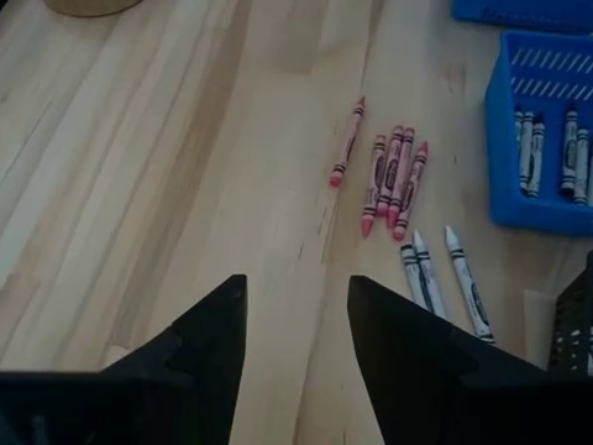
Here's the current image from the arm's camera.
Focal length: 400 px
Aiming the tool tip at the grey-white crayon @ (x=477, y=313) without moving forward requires 13.4 cm right and 9.3 cm down.
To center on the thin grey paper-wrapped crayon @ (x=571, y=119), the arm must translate right.
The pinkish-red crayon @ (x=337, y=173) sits 32.2 cm from the camera.
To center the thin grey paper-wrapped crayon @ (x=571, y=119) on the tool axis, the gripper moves 24.2 cm right and 2.7 cm up.
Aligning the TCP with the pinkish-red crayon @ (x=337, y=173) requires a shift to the right.
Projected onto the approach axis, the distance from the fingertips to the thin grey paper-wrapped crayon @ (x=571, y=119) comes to 24.2 cm.
